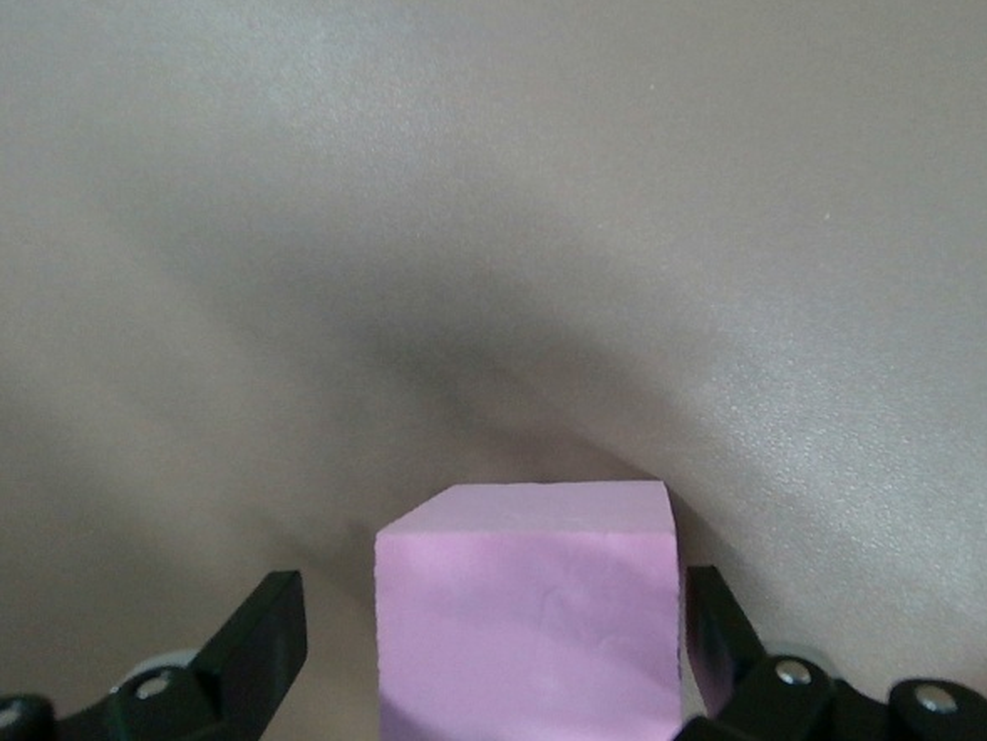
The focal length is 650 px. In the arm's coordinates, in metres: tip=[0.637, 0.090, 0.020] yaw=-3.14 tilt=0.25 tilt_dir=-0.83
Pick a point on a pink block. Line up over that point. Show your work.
Pink block: at (527, 597)
Where the gripper would land: (497, 577)
Offset right in the picture: about 0.015 m
Offset up in the picture: about 0.008 m, ignoring height (the point only appears below the landing spot because of the viewpoint)
Picture right, in the arm's axes = (cos(yaw), sin(yaw)) = (cos(-3.14), sin(-3.14)) = (-1.000, -0.002)
Picture up, in the arm's axes = (-sin(yaw), cos(yaw)) = (0.002, -1.000)
Move = offset right * picture right + offset up * picture up = 0.015 * (-1.000, -0.002) + 0.008 * (0.002, -1.000) = (-0.015, -0.008) m
Goal = tip + move = (0.637, 0.090) + (-0.015, -0.008) = (0.622, 0.082) m
Distance to move = sqrt((-0.015)^2 + (-0.008)^2) = 0.017 m
Lined up already (within 0.02 m)? 0.017 < 0.02, so yes
